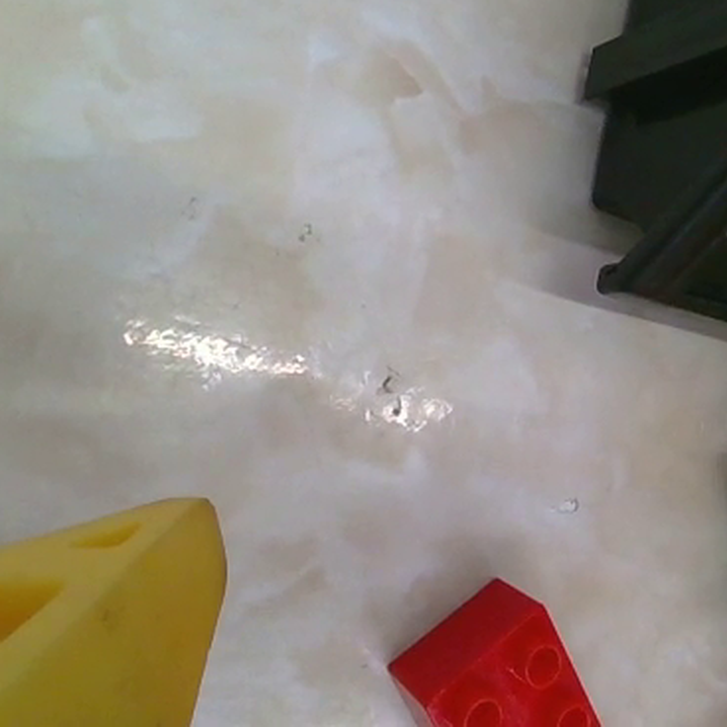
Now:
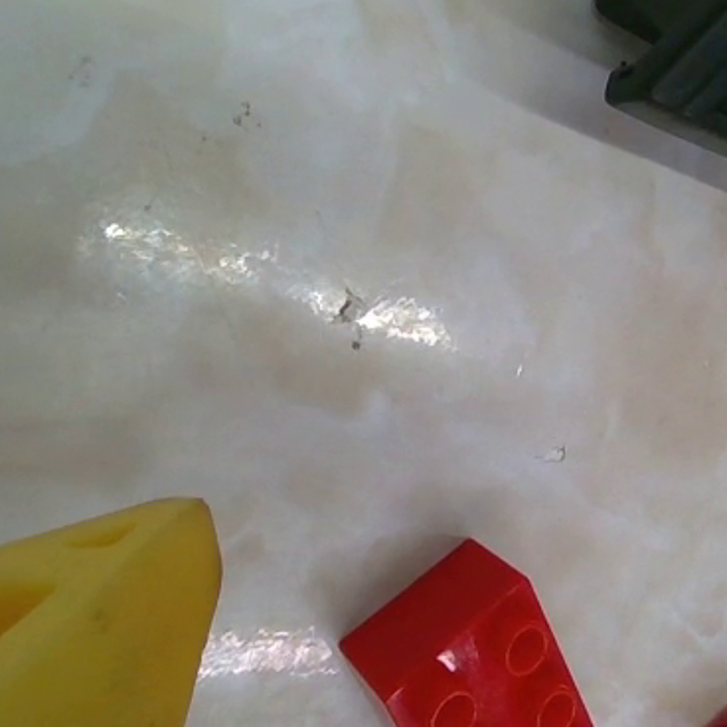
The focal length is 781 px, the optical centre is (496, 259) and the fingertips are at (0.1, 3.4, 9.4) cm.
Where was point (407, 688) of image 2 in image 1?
[443, 695]
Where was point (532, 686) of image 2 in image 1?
[551, 699]
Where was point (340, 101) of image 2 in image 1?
[380, 219]
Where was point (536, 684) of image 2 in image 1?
[554, 698]
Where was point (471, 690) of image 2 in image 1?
[496, 697]
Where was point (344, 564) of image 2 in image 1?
[391, 595]
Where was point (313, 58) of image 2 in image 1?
[358, 187]
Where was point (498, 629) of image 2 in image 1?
[519, 648]
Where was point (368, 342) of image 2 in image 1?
[406, 409]
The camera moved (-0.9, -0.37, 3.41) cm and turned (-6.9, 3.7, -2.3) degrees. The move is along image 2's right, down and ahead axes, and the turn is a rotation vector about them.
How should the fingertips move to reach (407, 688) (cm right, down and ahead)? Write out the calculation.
Same point in image 1: (443, 695)
Lens distortion: small
Without the rotation = (443, 695) rotated by (6.9, -3.7, 2.3) degrees = (382, 578)
Disparity in y = 578 - 688 = -110 px
Pixels from centre = 578 - 259 = 319 px
Depth = (focal length * move down - pixels from centre * move ahead) / disparity = (781 * (-0.37) - 319 * 3.41) / (-110) = (-288.97 - 1087.79) / (-110) = -1376.76 / (-110) = 12.5 cm
Right of the camera = (x - centre x) * depth / focal length = (407 - 496) * 12.5 / 781 = -1.4 cm
Down from the camera = (y - centre y) * depth / focal length = (688 - 259) * 12.5 / 781 = 6.9 cm
Offset = (right, down, depth) - fingertips = (-1.4, 6.9, 12.5) - (0.1, 3.4, 9.4) = (-1.5, 3.5, 3.1) cm
Between the fingers? no
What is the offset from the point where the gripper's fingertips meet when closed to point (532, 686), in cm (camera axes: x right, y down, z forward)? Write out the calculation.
Same point in image 1: (551, 699)
Lens distortion: small
Without the rotation = (551, 699) rotated by (6.9, -3.7, 2.3) degrees = (484, 583)
Disparity in y = 583 - 686 = -103 px
Pixels from centre = 583 - 259 = 324 px
Depth = (focal length * move down - pixels from centre * move ahead) / disparity = (781 * (-0.37) - 324 * 3.41) / (-103) = (-288.97 - 1104.84) / (-103) = -1393.81 / (-103) = 13.5 cm
Right of the camera = (x - centre x) * depth / focal length = (532 - 496) * 13.5 / 781 = 0.6 cm
Down from the camera = (y - centre y) * depth / focal length = (686 - 259) * 13.5 / 781 = 7.4 cm
Offset = (right, down, depth) - fingertips = (0.6, 7.4, 13.5) - (0.1, 3.4, 9.4) = (0.5, 4.0, 4.1) cm
Between the fingers? no
